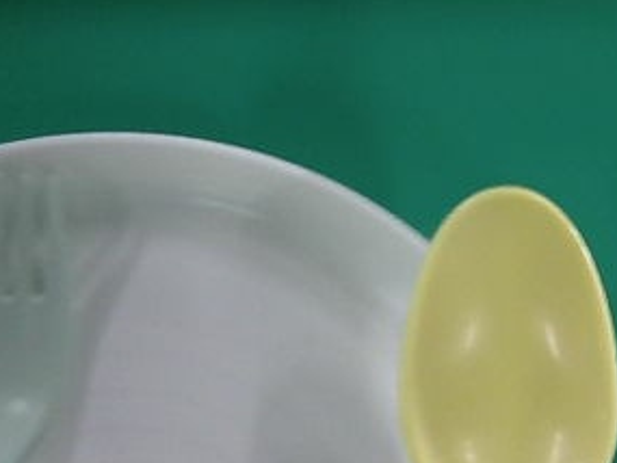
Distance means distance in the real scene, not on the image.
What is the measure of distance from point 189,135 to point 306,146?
0.023m

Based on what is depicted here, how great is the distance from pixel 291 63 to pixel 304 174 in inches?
1.04

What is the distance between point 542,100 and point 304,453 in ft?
0.272

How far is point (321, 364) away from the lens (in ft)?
0.635

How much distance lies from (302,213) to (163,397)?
4.3 cm

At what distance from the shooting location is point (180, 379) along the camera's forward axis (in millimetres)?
196

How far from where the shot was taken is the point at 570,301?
14.8 cm

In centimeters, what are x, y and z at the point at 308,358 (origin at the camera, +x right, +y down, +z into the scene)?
(0.0, 2.4, 19.4)

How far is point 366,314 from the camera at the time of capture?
0.191 metres

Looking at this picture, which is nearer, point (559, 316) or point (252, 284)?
point (559, 316)

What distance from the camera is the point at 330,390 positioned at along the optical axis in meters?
0.193

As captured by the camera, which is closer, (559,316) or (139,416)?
(559,316)

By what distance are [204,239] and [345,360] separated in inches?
1.38

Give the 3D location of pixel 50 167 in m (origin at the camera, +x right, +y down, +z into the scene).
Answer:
(-0.046, -0.012, 0.188)

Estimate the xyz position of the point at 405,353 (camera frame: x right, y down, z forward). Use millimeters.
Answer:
(14, 18, 150)

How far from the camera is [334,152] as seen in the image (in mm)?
200

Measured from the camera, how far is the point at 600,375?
0.144 meters

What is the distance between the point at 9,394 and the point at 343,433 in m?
0.061

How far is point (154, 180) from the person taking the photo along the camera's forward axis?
0.191 metres

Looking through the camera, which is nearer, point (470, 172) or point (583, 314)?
point (583, 314)

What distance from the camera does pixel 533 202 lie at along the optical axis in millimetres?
152
